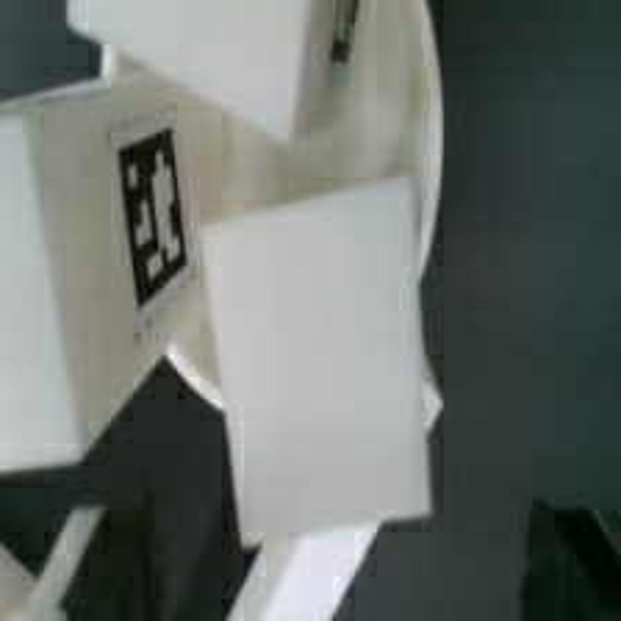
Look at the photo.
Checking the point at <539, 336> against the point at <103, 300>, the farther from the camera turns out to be the point at <539, 336>.
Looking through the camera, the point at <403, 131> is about 15.0 cm away.
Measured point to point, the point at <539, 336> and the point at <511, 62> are 6.2 cm apart.
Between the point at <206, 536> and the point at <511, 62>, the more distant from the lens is the point at <206, 536>.
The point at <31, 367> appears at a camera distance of 8.0 cm.
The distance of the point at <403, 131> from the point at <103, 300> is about 10.1 cm.
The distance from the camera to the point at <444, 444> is 18.5 cm.
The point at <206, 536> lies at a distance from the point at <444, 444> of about 10.6 cm.
